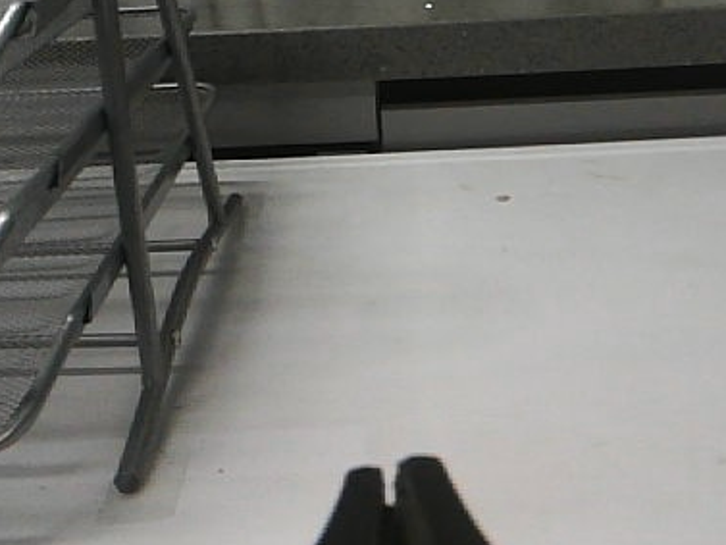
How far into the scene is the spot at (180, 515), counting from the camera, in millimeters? ~377 mm
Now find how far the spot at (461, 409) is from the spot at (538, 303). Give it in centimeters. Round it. ~10 cm
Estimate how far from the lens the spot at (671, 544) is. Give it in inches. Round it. ~14 in
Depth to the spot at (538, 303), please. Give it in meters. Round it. ~0.50 m
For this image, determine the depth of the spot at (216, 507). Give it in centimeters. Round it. ~38 cm
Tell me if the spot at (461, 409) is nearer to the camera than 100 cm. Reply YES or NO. YES
